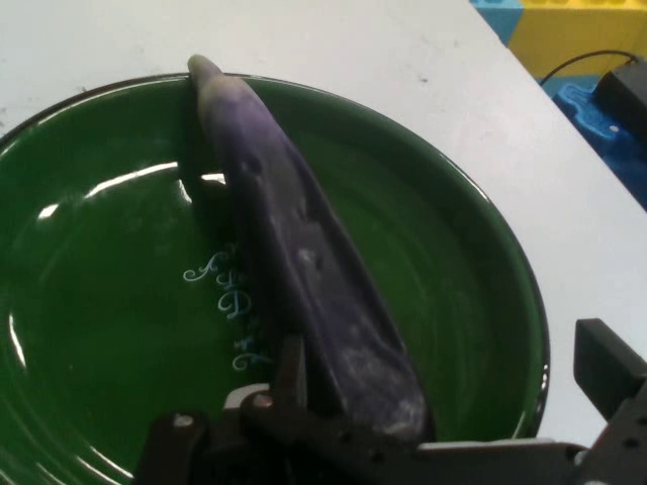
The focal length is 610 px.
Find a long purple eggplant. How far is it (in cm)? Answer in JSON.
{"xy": [310, 278], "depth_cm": 21.6}
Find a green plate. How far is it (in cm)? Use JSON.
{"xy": [128, 320], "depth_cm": 23.0}
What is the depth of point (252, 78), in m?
0.29
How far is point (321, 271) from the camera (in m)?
0.22
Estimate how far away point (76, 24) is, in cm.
34.2
